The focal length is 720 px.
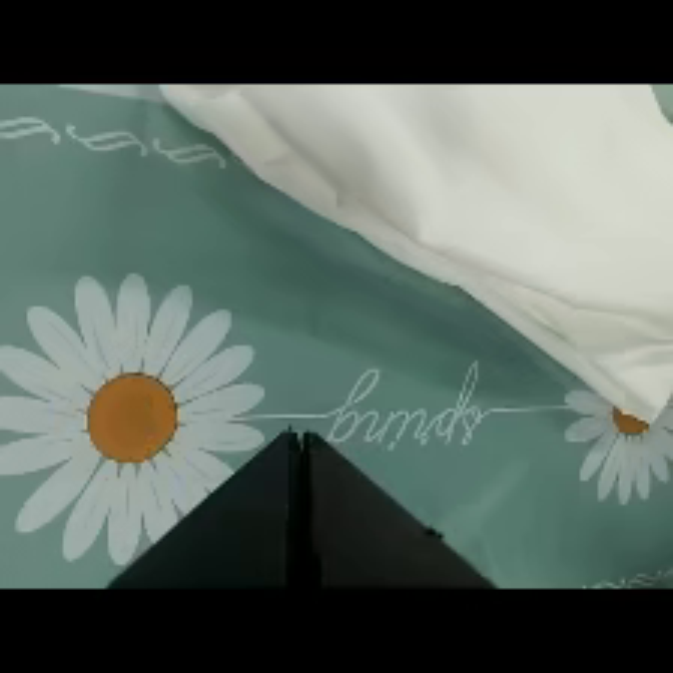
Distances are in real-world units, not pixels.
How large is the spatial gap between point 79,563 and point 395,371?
6.87 inches

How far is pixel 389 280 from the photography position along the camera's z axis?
0.37 meters

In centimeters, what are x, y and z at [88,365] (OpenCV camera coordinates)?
(-9.2, 0.7, 29.6)

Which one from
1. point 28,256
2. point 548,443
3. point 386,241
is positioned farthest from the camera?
point 548,443

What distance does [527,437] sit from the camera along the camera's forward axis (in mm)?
419

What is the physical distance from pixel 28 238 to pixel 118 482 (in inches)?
4.18

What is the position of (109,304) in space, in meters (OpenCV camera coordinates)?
(-0.084, -0.018, 0.299)

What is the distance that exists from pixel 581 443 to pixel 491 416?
0.08 metres

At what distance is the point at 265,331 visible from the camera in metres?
0.34

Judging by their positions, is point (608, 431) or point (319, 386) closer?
point (319, 386)

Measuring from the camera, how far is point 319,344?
349 millimetres

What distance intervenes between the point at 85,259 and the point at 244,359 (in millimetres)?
82

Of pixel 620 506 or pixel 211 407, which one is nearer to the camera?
pixel 211 407

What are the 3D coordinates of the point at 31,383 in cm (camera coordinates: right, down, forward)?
(-11.2, 1.4, 28.6)

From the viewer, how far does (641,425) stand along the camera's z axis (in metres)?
0.47

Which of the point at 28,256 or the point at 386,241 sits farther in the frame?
the point at 386,241

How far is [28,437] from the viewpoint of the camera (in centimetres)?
28.6

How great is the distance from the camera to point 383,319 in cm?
36.6

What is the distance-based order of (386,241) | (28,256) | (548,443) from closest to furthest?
(28,256) → (386,241) → (548,443)

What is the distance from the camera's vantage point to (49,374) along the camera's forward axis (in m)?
0.29

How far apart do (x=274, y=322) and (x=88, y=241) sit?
9.1cm

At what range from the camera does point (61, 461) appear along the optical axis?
0.961ft

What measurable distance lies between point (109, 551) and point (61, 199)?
5.78 inches
